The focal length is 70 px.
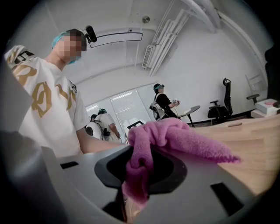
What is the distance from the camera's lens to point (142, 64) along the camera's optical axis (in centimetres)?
223.8

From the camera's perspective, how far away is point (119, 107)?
7.760 ft

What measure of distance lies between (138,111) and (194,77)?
218.0 cm

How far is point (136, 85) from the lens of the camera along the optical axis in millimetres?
2631

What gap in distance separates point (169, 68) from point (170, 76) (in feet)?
1.112

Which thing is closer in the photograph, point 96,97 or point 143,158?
point 143,158

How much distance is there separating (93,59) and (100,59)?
275 mm

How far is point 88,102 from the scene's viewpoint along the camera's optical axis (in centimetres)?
215.3

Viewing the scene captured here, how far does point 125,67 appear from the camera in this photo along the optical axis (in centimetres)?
254.4

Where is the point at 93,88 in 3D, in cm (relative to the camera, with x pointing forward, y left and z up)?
(225.3, 196.2, 96.5)

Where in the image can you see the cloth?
(175,135)

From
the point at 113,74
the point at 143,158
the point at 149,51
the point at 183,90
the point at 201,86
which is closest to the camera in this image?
the point at 143,158

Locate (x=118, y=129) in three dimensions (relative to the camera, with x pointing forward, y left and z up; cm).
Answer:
(220.2, 81.6, -61.3)

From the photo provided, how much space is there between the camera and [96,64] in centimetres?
179.5

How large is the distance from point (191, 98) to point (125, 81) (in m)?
2.555

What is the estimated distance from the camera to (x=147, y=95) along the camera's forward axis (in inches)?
104.35

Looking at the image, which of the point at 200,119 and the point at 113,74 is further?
the point at 113,74

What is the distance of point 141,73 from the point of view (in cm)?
278.5
